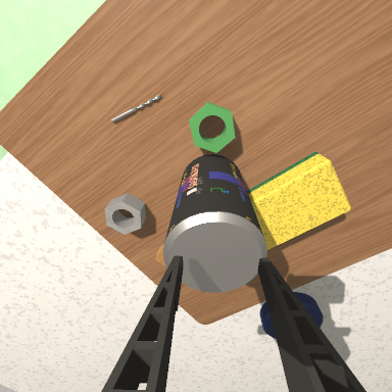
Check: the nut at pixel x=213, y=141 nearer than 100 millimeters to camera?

No

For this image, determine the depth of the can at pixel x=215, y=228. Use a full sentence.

The z-distance from the camera to the can at pixel x=215, y=228 is 125 millimeters.

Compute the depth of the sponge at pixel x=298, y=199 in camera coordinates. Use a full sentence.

Seen from the camera, the sponge at pixel x=298, y=199 lies at a depth of 216 millimeters.

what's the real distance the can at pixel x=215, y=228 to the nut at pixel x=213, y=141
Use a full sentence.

The distance separating the can at pixel x=215, y=228 and the nut at pixel x=213, y=141 is roughly 111 millimeters.

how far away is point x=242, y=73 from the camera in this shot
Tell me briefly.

Measured from the camera, point x=242, y=73 is 194 millimeters away.

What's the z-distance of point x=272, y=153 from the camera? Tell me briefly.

The picture puts point x=272, y=153 at a depth of 226 millimeters.

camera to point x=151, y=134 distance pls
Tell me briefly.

Point x=151, y=134 lies at roughly 224 millimeters from the camera.

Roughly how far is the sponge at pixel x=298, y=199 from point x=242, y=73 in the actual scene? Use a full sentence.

The Euclidean distance from the sponge at pixel x=298, y=199 to point x=242, y=73 measures 131 millimeters.

